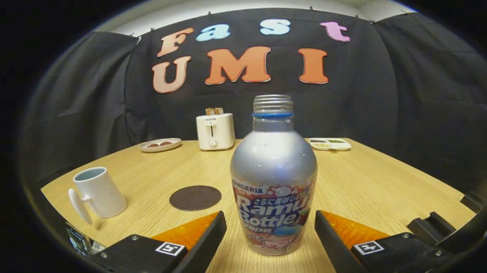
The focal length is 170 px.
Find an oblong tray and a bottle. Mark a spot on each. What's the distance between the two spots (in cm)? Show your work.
Oblong tray: pixel (329, 143), depth: about 59.5 cm
Bottle: pixel (273, 168), depth: about 10.6 cm
Offset in the image plane: about 22.8 cm
Depth offset = 59.5 - 10.6 = 48.9 cm
Distance = sqrt(offset in the image plane^2 + depth offset^2) = sqrt(22.8^2 + 48.9^2) = 54.0 cm
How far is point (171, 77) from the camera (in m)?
0.714
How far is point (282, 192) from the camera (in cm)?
11.0
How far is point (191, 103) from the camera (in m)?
0.769
